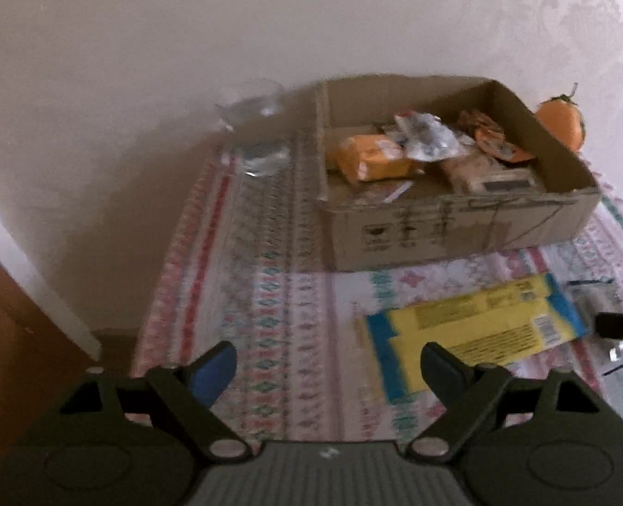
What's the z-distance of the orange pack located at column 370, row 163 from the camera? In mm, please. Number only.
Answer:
317
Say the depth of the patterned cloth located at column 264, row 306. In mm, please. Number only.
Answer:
276
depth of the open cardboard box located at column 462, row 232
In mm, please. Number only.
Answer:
253
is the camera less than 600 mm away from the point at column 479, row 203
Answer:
Yes
